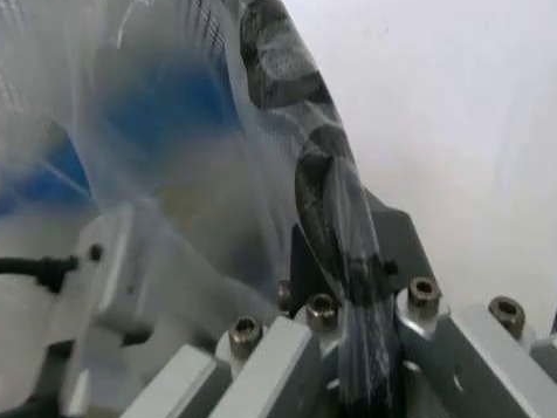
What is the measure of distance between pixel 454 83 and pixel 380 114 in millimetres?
82

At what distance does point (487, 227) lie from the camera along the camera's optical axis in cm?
45.4

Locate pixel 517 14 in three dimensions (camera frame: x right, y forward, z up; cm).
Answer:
(24.6, 37.3, 15.0)

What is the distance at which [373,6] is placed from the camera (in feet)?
1.231

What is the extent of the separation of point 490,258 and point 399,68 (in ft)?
0.735

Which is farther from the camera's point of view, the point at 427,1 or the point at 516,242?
the point at 516,242

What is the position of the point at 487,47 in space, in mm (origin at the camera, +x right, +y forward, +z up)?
(220, 384, 128)

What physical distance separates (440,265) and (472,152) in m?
0.114

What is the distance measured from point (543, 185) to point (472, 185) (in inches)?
3.48

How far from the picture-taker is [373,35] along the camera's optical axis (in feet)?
1.260

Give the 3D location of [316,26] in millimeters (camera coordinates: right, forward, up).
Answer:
(39, 383, 140)

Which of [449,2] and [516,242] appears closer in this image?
[449,2]

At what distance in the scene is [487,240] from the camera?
459 mm

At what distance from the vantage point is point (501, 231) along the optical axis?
45.5 centimetres

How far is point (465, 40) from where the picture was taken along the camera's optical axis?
0.383 meters

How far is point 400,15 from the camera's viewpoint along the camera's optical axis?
37.7 centimetres

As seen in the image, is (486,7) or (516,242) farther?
(516,242)

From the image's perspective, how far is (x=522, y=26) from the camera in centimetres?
37.7

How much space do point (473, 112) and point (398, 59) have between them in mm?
99

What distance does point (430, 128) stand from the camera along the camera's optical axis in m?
0.414

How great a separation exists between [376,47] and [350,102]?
0.163 feet
